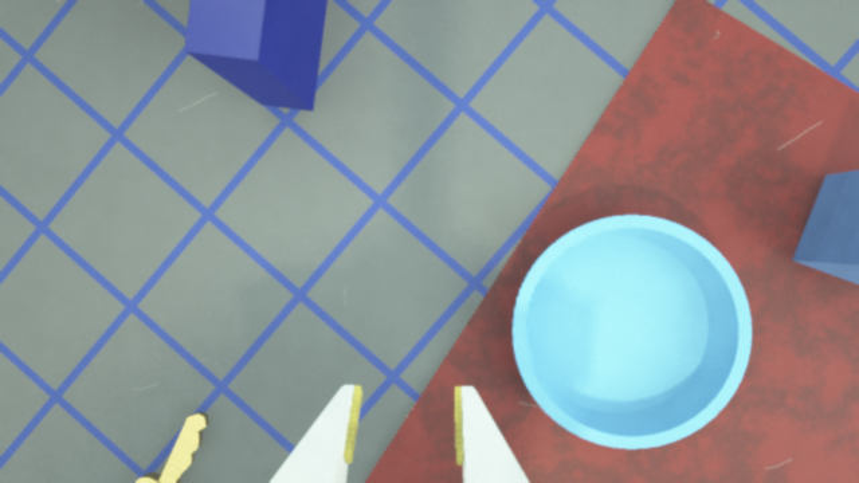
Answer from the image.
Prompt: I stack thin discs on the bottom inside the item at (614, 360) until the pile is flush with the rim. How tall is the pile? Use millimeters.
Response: 11

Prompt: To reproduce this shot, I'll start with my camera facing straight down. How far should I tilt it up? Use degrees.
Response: 3

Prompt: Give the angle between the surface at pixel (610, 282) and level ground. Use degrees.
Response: 0

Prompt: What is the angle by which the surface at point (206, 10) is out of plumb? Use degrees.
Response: 90

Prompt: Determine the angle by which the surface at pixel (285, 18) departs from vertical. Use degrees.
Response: 0

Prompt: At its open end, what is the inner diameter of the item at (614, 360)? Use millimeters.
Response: 69

